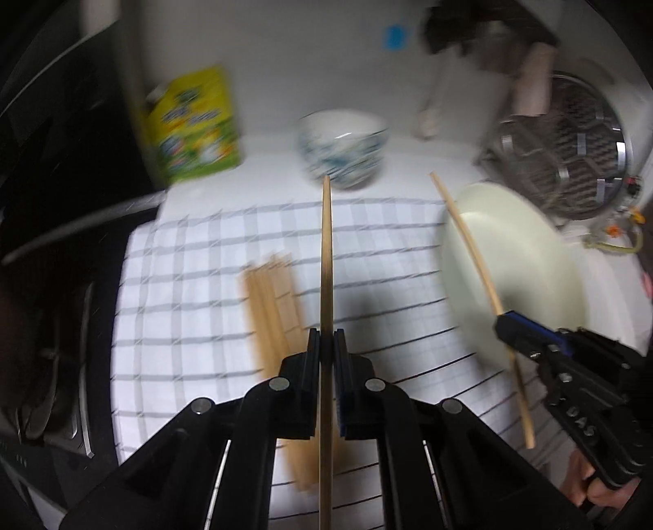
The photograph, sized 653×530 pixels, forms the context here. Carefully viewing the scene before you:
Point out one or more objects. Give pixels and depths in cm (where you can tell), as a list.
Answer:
- checked cloth [196, 294]: 25.0 cm
- yellow-green pouch [196, 126]: 29.1 cm
- wire rack [571, 143]

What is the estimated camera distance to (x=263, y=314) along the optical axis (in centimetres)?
24.9

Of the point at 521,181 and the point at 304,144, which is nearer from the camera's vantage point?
the point at 304,144

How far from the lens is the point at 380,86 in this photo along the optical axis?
1.067ft

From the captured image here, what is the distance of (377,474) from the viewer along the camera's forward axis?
17.9 centimetres

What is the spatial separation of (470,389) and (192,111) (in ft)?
1.719

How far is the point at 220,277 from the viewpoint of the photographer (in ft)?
0.868

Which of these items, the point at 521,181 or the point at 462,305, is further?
the point at 521,181

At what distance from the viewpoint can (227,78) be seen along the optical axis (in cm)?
26.2

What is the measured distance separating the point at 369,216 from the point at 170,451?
12.87 inches

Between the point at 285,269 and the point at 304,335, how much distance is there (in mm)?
79

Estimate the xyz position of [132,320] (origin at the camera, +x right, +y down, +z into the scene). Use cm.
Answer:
(-21.5, 5.2, 21.4)

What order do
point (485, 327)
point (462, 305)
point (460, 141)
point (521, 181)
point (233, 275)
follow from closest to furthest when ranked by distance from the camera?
point (485, 327) → point (462, 305) → point (233, 275) → point (521, 181) → point (460, 141)

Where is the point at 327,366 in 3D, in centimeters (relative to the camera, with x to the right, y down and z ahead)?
(0.1, 4.3, 11.1)

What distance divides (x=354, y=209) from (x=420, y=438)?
0.996ft

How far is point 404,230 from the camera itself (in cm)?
33.5

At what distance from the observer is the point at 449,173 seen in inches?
17.69

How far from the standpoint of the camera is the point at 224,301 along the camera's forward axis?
0.252 meters
